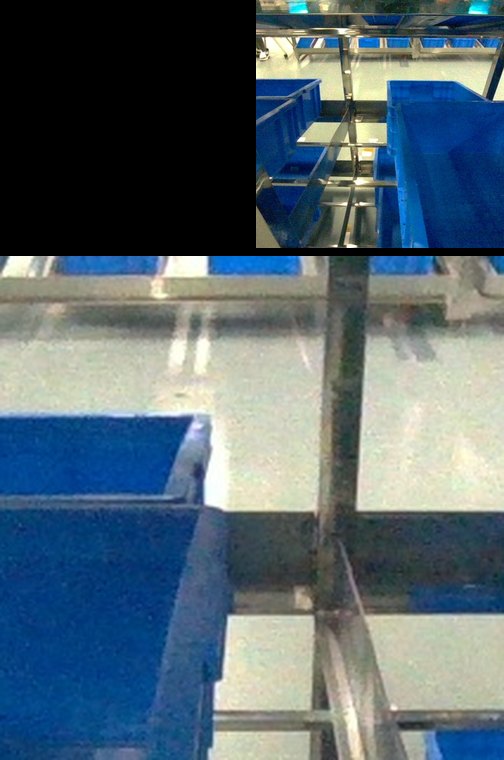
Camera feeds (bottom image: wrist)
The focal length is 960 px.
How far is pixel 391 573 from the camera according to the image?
96.7cm

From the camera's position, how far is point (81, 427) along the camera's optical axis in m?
0.93

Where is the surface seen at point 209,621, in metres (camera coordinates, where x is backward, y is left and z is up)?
(-0.444, 0.020, -0.053)

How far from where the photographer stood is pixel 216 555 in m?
0.54

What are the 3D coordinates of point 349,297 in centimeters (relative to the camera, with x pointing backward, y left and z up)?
(-88.5, -8.9, 19.2)

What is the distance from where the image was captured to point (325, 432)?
36.66 inches

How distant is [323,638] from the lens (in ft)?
2.79

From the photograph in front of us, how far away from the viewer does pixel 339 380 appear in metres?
0.90

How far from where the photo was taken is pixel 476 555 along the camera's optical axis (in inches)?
38.07

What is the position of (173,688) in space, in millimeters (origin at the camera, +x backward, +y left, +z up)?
(-373, 30, -71)

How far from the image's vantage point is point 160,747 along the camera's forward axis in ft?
1.08

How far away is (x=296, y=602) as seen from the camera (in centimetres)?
94.7
